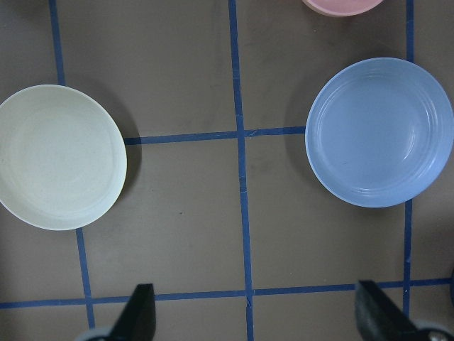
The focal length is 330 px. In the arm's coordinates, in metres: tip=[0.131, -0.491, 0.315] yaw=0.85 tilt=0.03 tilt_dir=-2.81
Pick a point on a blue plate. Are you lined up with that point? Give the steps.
Blue plate: pixel (380, 124)
Going straight down, the gripper lands at: (242, 192)
Error right in the picture ~ 0.195 m
Error up in the picture ~ 0.095 m
Picture right, in the arm's axes = (cos(yaw), sin(yaw)) = (cos(0.85), sin(0.85)) = (0.660, 0.751)
Picture up, in the arm's axes = (-sin(yaw), cos(yaw)) = (-0.751, 0.660)
Move = error right * picture right + error up * picture up = 0.195 * (0.660, 0.751) + 0.095 * (-0.751, 0.660) = (0.057, 0.209) m
Target = tip + move = (0.131, -0.491) + (0.057, 0.209) = (0.188, -0.282) m
Distance to move = sqrt(0.057**2 + 0.209**2) = 0.217 m
Lined up (within 0.02 m)? 0.217 >= 0.02, so no
